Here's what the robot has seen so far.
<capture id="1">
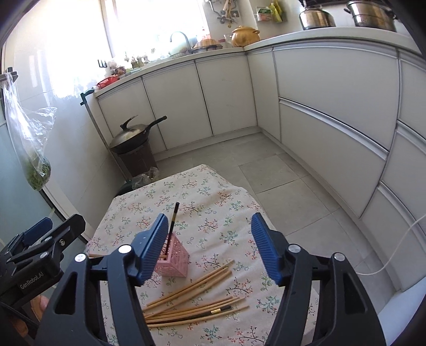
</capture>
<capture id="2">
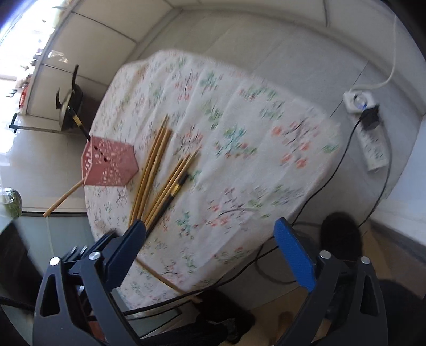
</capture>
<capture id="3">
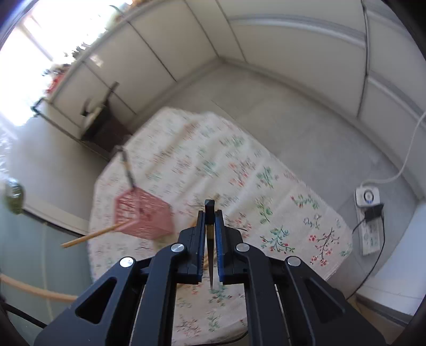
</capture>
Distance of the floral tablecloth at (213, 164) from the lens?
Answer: 34.4 cm
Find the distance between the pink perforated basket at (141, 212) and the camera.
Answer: 25.2 cm
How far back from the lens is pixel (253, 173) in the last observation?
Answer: 29.4 cm
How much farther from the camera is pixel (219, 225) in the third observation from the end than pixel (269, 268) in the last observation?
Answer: 36.7 cm
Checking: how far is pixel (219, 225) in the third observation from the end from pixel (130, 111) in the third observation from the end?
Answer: 110.9 cm
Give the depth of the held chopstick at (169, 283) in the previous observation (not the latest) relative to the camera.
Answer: 24.1 cm
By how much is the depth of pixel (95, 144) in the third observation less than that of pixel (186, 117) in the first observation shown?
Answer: 34.8 cm
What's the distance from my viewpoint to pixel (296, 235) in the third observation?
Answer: 21.3 cm
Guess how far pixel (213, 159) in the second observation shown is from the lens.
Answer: 21.3 cm
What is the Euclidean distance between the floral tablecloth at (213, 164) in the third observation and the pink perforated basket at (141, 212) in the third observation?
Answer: 17.4 cm
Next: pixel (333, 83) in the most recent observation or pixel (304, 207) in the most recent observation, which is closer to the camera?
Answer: pixel (304, 207) in the most recent observation
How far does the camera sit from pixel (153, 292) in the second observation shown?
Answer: 26.5 cm
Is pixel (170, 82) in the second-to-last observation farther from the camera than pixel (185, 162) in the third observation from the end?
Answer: no
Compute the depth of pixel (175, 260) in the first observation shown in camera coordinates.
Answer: 30.3 cm
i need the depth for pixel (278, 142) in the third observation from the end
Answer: 113.5 cm
